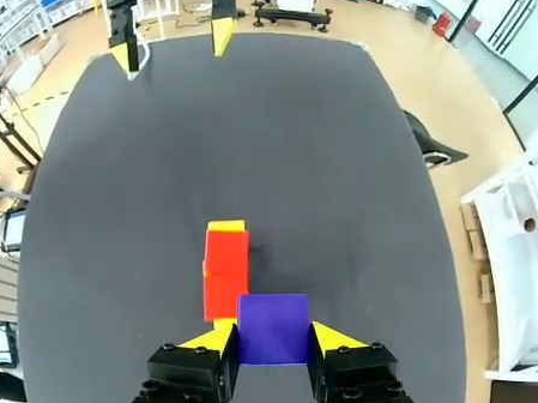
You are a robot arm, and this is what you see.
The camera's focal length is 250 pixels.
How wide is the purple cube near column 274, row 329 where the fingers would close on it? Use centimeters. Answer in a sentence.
Measured across, the purple cube near column 274, row 329 comes to 3.5 cm.
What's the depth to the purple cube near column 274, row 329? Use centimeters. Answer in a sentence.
The estimated depth of the purple cube near column 274, row 329 from the camera is 11.8 cm.
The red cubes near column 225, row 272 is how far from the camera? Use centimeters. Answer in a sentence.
From the lens, the red cubes near column 225, row 272 is about 16.0 cm away.
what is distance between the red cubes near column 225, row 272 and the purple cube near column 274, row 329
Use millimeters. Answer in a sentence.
A straight line from the red cubes near column 225, row 272 to the purple cube near column 274, row 329 would be 57 mm long.
